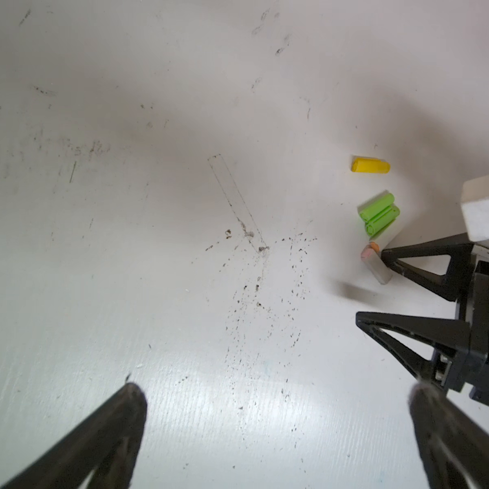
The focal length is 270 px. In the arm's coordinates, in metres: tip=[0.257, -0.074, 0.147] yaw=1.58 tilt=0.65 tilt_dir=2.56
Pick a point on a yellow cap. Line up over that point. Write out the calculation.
Yellow cap: at (365, 165)
Spot straight below the gripper: (209, 322)
Error right in the picture ~ 0.147 m
Error up in the picture ~ 0.135 m
Picture right, in the arm's axes = (cos(yaw), sin(yaw)) = (cos(1.58), sin(1.58)) = (-0.009, 1.000)
Picture up, in the arm's axes = (-sin(yaw), cos(yaw)) = (-1.000, -0.009)
Move = error right * picture right + error up * picture up = 0.147 * (-0.009, 1.000) + 0.135 * (-1.000, -0.009) = (-0.136, 0.146) m
New position = tip + move = (0.257, -0.074) + (-0.136, 0.146) = (0.121, 0.072) m
Distance to move = sqrt((-0.136)**2 + 0.146**2) = 0.200 m
Already lined up (within 0.02 m)? 0.200 >= 0.02, so no
